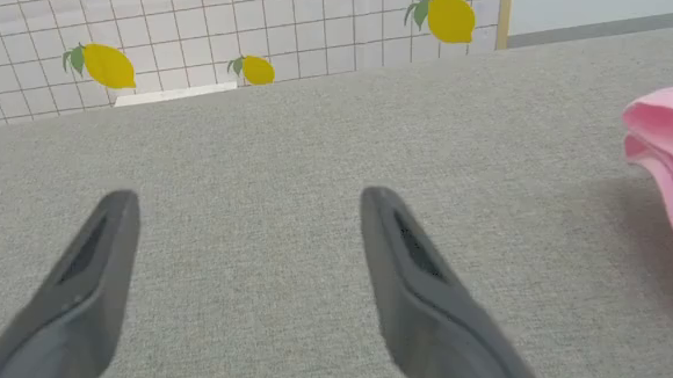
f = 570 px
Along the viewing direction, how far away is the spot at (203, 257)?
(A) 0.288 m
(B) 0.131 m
(A) 0.288 m
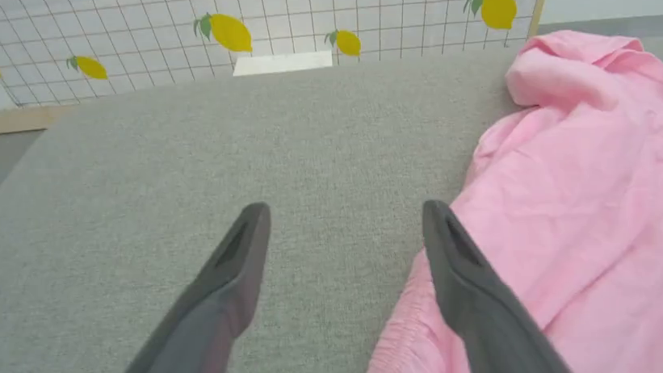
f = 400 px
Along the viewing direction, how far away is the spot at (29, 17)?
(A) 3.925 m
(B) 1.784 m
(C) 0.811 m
(C) 0.811 m
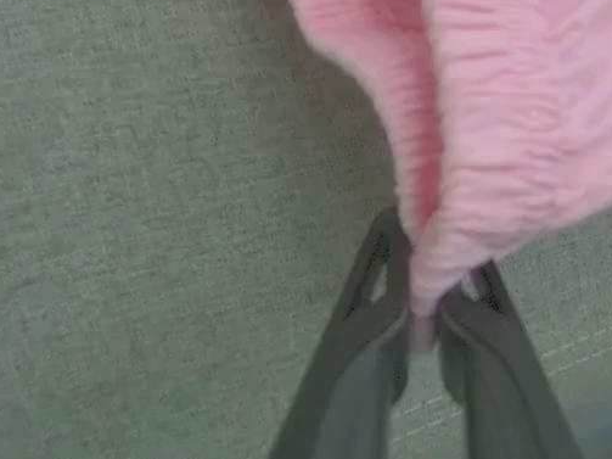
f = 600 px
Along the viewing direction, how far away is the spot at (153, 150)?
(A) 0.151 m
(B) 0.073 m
(A) 0.151 m
